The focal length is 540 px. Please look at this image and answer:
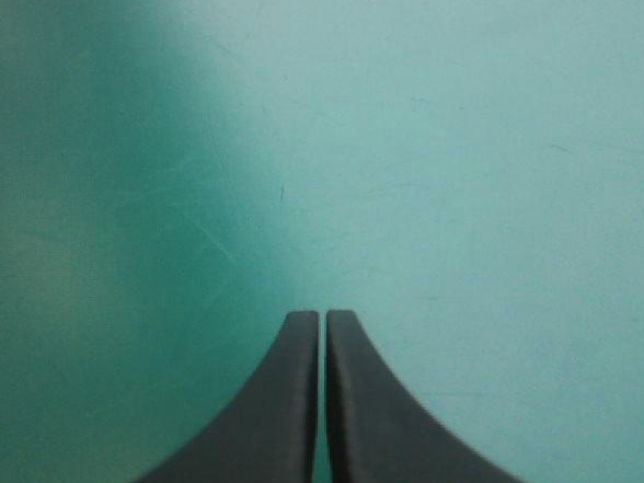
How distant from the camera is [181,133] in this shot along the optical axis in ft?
0.782

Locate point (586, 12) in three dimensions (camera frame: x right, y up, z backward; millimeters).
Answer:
(119, 103, -241)

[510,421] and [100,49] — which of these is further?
[100,49]

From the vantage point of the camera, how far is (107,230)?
22.4 centimetres

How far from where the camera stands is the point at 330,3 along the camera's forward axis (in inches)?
10.14

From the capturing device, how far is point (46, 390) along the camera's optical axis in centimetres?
20.2

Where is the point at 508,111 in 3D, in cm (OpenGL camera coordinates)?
(7.9, 5.5, -22.6)

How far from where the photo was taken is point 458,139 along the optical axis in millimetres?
224

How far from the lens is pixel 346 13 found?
0.254 metres

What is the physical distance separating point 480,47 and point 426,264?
0.349ft

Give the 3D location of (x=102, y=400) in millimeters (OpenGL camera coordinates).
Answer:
(-78, -57, -199)

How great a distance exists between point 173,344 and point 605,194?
17.3 centimetres

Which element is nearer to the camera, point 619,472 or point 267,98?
point 619,472

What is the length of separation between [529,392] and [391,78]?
0.456 ft

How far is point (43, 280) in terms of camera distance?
218mm

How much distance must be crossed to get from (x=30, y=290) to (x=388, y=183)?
0.488 ft

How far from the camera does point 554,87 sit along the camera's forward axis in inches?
9.00

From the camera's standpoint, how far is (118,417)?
196mm

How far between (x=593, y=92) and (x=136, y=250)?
0.654ft

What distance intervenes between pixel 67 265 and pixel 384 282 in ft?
0.416
